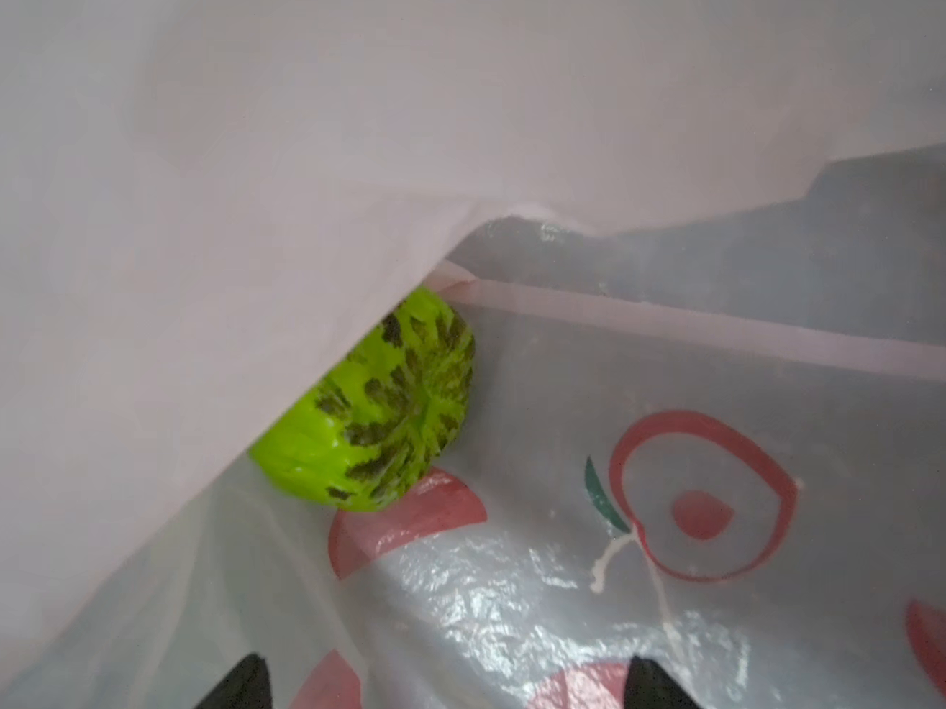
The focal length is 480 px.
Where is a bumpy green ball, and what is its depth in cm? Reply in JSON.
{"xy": [379, 412], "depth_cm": 13.0}
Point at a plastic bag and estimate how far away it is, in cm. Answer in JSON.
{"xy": [760, 495], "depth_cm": 14.1}
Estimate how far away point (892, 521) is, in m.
0.13
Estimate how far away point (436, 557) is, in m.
0.17
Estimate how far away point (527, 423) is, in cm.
16.4
